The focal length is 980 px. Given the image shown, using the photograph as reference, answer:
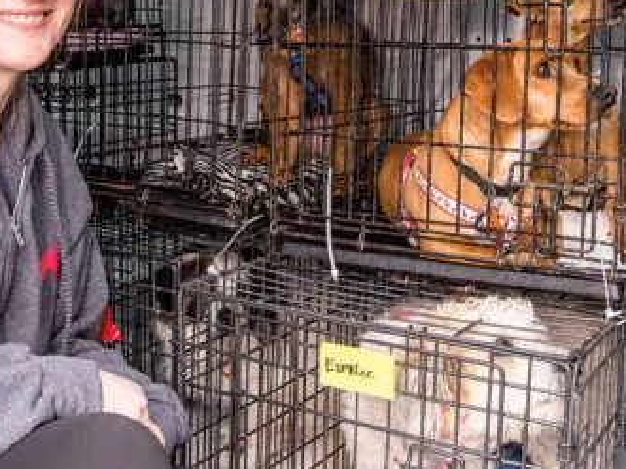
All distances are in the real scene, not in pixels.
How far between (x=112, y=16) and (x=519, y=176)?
1330 millimetres

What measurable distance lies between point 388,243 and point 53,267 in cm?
98

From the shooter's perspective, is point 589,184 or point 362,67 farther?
point 362,67

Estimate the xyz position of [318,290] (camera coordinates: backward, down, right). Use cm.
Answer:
(-219, 12, 1)

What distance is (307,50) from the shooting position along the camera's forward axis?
242 cm

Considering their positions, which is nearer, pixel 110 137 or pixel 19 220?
pixel 19 220

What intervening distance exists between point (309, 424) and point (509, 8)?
44.5 inches

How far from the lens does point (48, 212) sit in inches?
67.4

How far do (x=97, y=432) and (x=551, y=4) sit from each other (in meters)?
1.24

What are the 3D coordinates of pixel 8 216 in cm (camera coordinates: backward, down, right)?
(-153, -3, -48)

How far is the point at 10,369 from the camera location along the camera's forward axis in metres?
1.35

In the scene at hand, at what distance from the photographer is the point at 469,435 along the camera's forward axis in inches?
78.0

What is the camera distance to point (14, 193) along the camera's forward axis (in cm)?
159

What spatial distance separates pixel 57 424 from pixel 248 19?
4.35 ft

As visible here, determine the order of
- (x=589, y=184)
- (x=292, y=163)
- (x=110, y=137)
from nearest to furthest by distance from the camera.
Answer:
(x=589, y=184) → (x=292, y=163) → (x=110, y=137)

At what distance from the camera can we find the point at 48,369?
1.39 meters

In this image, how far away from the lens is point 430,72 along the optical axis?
2.89 meters

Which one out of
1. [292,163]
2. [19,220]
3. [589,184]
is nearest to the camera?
[19,220]

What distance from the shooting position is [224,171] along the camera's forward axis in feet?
8.20

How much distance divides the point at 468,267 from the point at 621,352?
0.35 m

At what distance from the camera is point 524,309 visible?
2047 mm

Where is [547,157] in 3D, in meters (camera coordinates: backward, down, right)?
(-2.25, -0.18, 0.53)

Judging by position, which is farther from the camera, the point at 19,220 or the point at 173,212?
the point at 173,212
